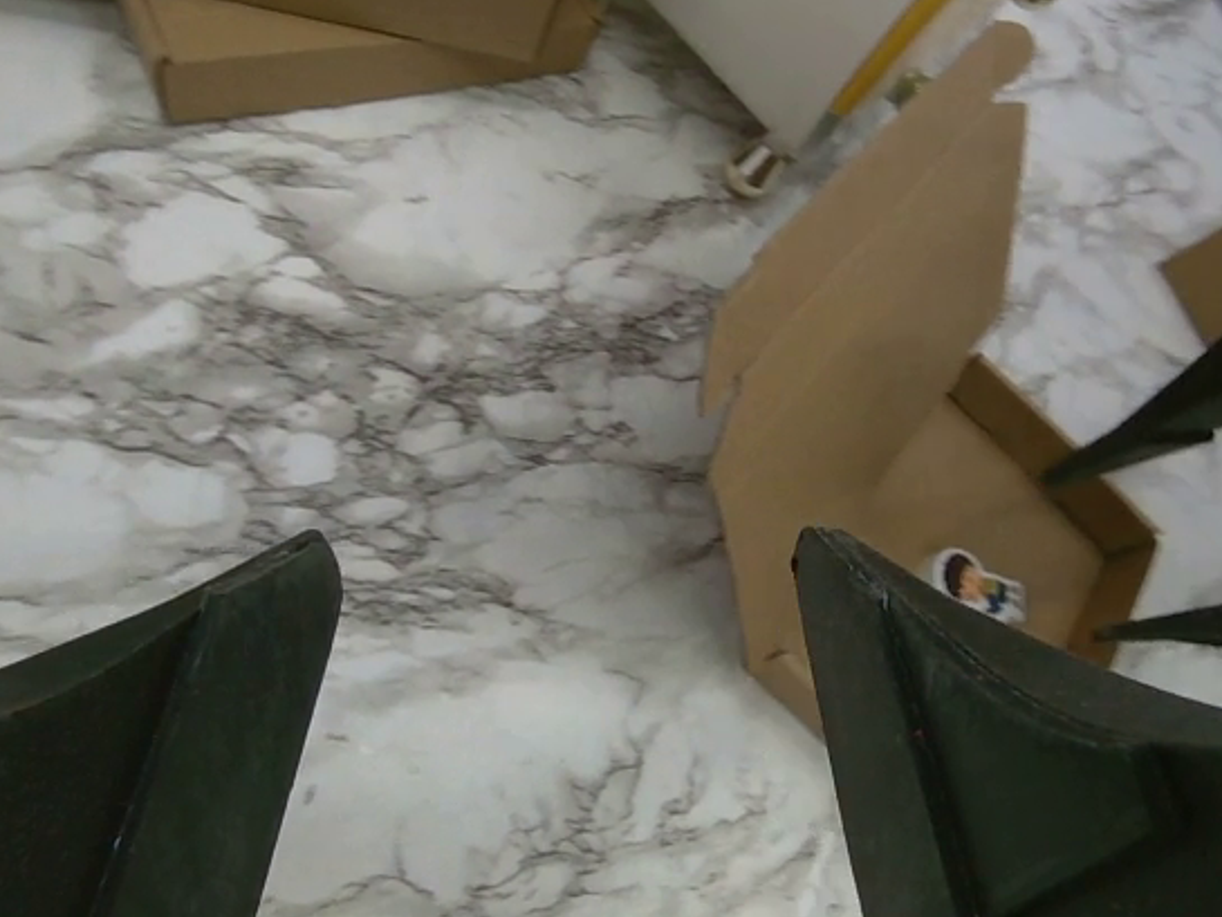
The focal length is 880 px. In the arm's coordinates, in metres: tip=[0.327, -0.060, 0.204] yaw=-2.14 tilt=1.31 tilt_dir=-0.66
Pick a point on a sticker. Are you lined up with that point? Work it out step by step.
Sticker: at (956, 572)
Where the gripper would land if lowered vertically: (413, 698)
Offset right in the image ~ 0.239 m
Offset up in the image ~ 0.064 m
Image right, in the arm's axes = (cos(yaw), sin(yaw)) = (cos(-2.14), sin(-2.14)) = (-0.539, -0.842)
Image up, in the arm's axes = (-sin(yaw), cos(yaw)) = (0.842, -0.539)
Move = offset right * image right + offset up * image up = 0.239 * (-0.539, -0.842) + 0.064 * (0.842, -0.539) = (-0.075, -0.236) m
New position = tip + move = (0.327, -0.060) + (-0.075, -0.236) = (0.252, -0.296) m
Length of the move = sqrt((-0.075)**2 + (-0.236)**2) = 0.248 m
Lined up (within 0.02 m)? 0.248 >= 0.02, so no
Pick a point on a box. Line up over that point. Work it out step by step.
Box: at (873, 429)
Where the gripper would land if lowered vertically: (413, 698)
Offset right in the image ~ 0.166 m
Offset up in the image ~ 0.104 m
Image right, in the arm's axes = (cos(yaw), sin(yaw)) = (cos(-2.14), sin(-2.14)) = (-0.539, -0.842)
Image up, in the arm's axes = (-sin(yaw), cos(yaw)) = (0.842, -0.539)
Move = offset right * image right + offset up * image up = 0.166 * (-0.539, -0.842) + 0.104 * (0.842, -0.539) = (-0.002, -0.196) m
New position = tip + move = (0.327, -0.060) + (-0.002, -0.196) = (0.325, -0.256) m
Length of the move = sqrt((-0.002)**2 + (-0.196)**2) = 0.196 m
Lined up before the move (within 0.02 m)? 0.196 >= 0.02, so no
